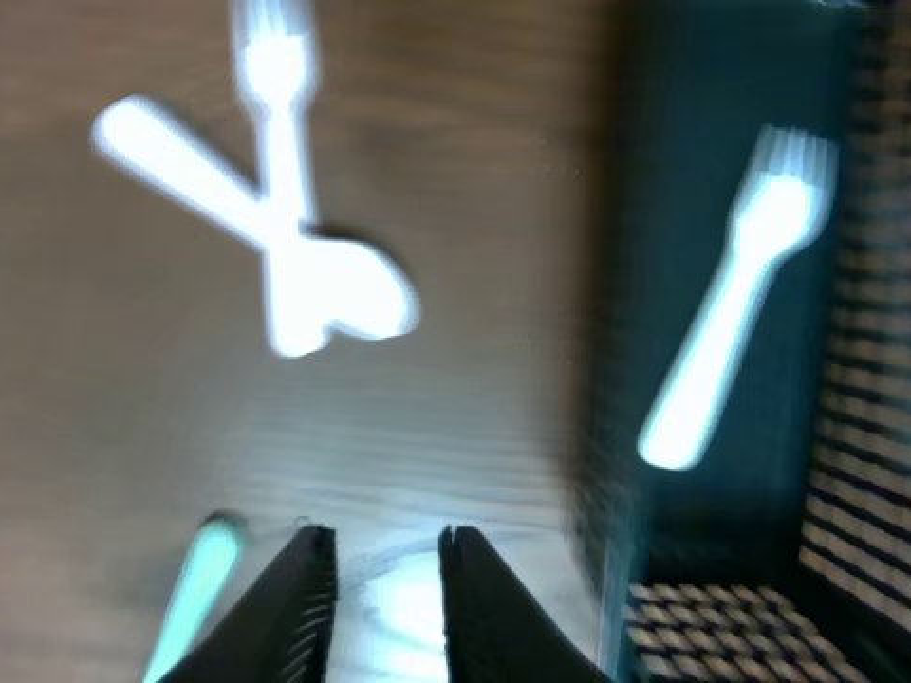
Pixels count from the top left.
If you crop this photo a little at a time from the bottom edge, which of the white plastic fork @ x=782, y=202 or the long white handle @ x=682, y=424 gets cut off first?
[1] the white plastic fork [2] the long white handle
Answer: 2
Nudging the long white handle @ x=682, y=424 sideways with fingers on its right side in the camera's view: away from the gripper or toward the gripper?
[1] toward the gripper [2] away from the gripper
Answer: 1
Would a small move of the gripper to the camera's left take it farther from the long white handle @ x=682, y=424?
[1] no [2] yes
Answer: 2
